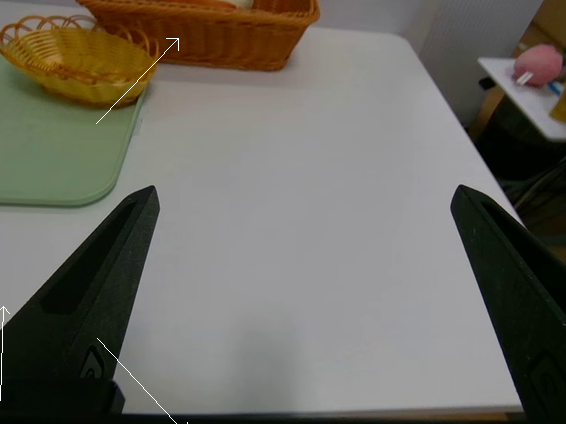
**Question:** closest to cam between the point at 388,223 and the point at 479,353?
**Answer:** The point at 479,353.

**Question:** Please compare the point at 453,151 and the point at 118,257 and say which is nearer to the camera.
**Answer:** The point at 118,257.

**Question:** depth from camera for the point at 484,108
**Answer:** 1.809 m.

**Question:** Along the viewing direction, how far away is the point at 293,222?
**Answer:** 0.353 m.

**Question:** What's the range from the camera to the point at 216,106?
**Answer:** 0.459 m.

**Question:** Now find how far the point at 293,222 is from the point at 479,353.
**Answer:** 0.181 m.

